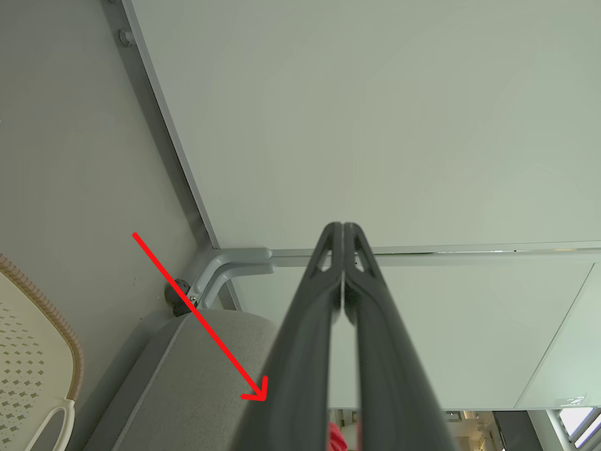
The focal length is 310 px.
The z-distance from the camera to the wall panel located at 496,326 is 103.9 cm.
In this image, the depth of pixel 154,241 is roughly 82.3 cm.
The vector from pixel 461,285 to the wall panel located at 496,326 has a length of 26.5 cm.
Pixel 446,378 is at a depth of 127.6 cm.
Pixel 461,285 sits 94.7 cm from the camera.
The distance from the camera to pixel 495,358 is 115.4 cm.
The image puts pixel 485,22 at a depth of 52.9 cm.
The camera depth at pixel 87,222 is 63.8 cm.
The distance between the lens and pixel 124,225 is 73.0 cm.
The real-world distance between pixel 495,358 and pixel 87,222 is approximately 141.5 cm.
